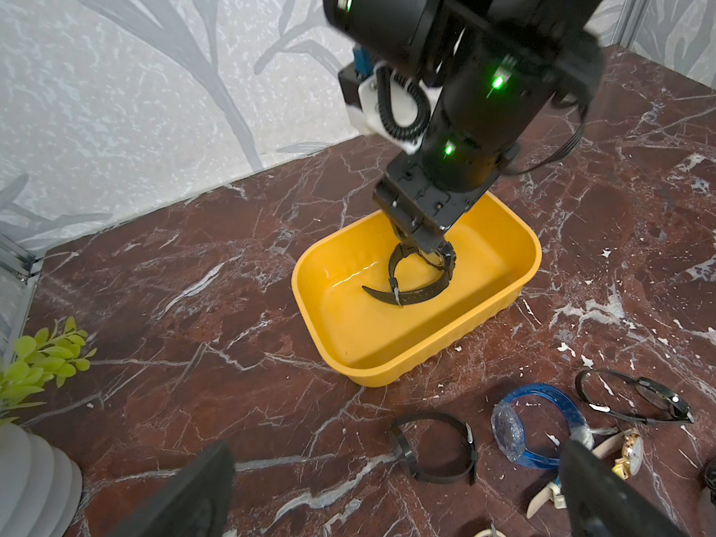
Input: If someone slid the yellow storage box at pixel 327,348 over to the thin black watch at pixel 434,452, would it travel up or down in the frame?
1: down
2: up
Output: 1
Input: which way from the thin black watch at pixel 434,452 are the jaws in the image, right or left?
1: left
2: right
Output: 1
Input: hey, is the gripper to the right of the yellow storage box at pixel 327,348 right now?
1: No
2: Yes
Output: 2
